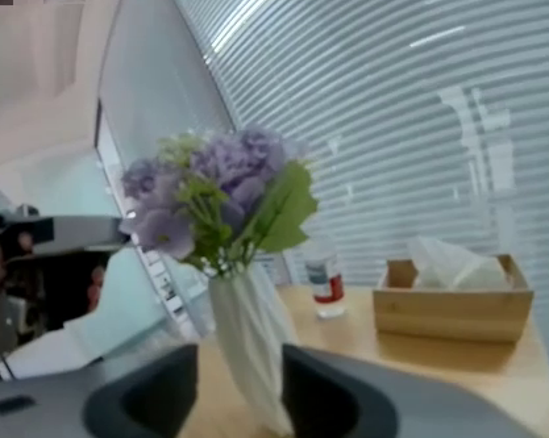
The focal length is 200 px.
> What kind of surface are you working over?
It is a light wooden tabletop.
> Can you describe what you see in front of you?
I see a white vase of purple flowers between dark gripper fingers, with a small bottle and a tissue box on a wooden surface and blinds behind them.
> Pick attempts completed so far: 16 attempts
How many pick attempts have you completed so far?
I have completed 16 pick attempts so far.
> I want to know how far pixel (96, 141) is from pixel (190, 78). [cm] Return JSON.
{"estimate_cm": 199.7}
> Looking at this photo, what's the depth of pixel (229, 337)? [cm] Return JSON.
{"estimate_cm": 13.0}
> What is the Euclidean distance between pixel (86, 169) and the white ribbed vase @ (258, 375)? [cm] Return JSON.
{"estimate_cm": 263.1}
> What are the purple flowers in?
The purple flowers are in a white vase.
